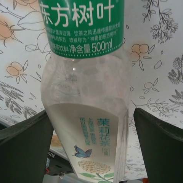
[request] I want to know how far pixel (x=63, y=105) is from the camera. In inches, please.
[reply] 3.4 in.
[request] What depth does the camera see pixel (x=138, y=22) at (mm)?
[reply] Close to 101 mm.
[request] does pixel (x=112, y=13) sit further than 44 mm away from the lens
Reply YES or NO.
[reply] YES.
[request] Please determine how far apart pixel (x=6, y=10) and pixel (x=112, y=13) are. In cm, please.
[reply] roughly 7.8 cm
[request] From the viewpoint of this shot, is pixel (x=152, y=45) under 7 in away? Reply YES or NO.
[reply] YES.
